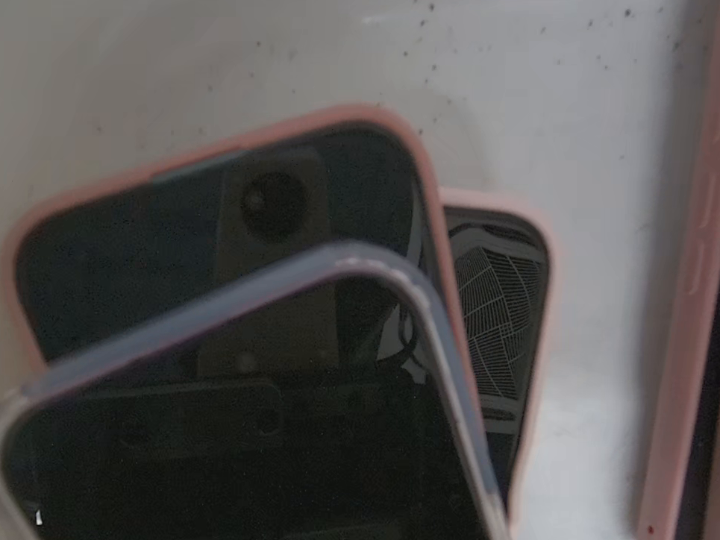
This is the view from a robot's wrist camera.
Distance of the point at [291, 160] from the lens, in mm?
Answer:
About 85 mm from the camera.
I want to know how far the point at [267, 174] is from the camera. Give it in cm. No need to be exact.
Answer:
Close to 8 cm.
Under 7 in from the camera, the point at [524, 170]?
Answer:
yes
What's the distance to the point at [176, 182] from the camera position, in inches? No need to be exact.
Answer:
Its depth is about 3 in.
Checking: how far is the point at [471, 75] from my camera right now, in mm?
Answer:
Roughly 118 mm.
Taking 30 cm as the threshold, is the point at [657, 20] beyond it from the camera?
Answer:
no
